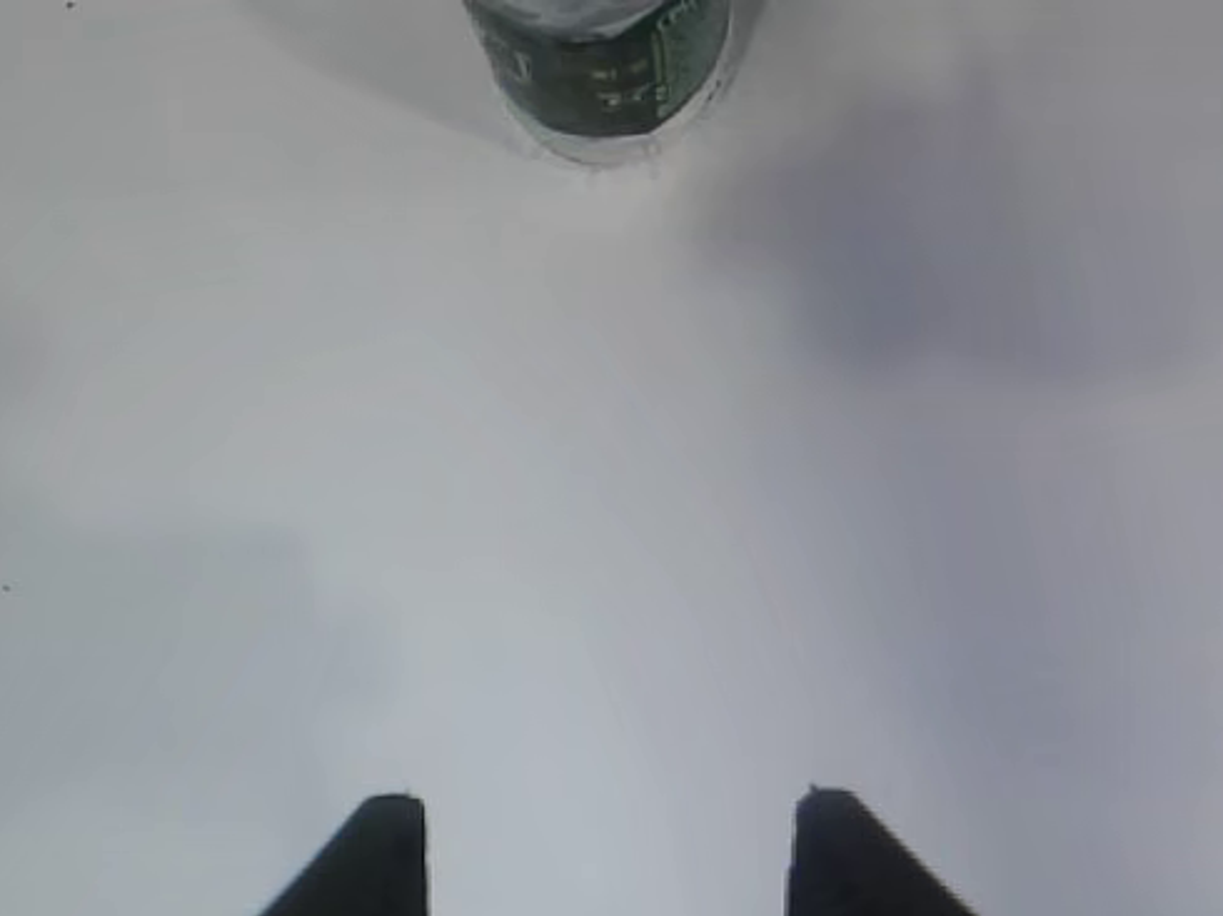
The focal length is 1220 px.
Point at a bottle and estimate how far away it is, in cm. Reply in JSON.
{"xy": [607, 76], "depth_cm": 26.1}
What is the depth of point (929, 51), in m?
0.31
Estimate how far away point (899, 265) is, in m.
0.31
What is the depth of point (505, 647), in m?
0.32
